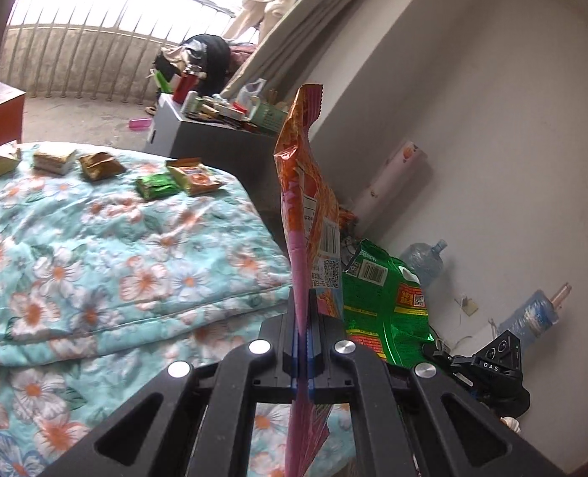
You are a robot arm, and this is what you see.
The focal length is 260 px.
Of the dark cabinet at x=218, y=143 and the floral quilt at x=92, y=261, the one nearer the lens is the floral quilt.
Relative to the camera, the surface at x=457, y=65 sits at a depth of 118.9 cm.
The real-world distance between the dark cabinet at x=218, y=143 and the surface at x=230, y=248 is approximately 86.5 cm.
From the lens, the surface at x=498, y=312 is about 121.4 cm away.
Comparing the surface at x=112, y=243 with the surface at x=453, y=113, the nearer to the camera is the surface at x=112, y=243.
